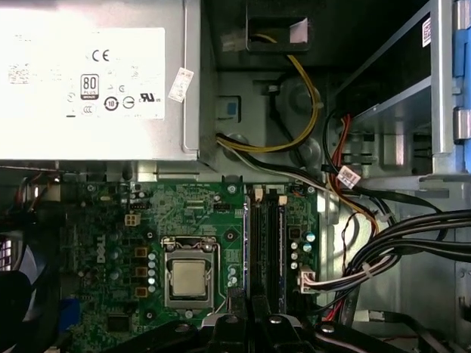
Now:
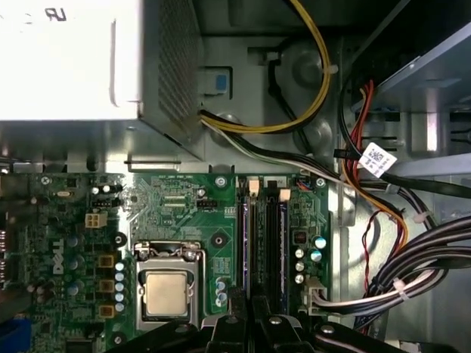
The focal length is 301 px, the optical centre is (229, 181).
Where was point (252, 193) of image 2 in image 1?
[257, 199]
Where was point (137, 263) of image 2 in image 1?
[166, 254]
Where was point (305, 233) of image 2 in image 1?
[298, 230]
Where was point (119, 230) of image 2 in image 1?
[151, 227]
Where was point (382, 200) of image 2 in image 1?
[358, 204]
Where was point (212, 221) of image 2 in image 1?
[224, 221]
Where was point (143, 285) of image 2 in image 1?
[170, 271]
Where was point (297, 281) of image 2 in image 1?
[292, 267]
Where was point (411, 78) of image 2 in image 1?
[377, 115]
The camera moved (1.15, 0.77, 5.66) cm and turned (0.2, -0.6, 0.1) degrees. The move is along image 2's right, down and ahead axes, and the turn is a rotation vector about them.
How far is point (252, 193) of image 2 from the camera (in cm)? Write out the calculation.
In image 1: (257, 199)
Lens distortion: small
Corrected for the turn = (257, 199) rotated by (-0.2, 0.6, -0.1) degrees = (260, 200)
Parallax in x = 260 - 252 = 8 px, too small to triangulate
Depth ~ 20.8 cm
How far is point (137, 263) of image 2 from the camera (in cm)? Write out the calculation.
In image 1: (166, 254)
Lens distortion: small
Corrected for the turn = (166, 254) rotated by (-0.2, 0.6, -0.1) degrees = (169, 255)
Parallax in x = 169 - 137 = 32 px
Pixels from centre = 169 - 229 = -60 px
Depth = (focal length * move right - pixels from centre * move ahead) / parallax = (301 * 1.15 - (-60) * 5.66) / 32 = (346.15 - (-339.6)) / 32 = 685.75 / 32 = 21.4 cm
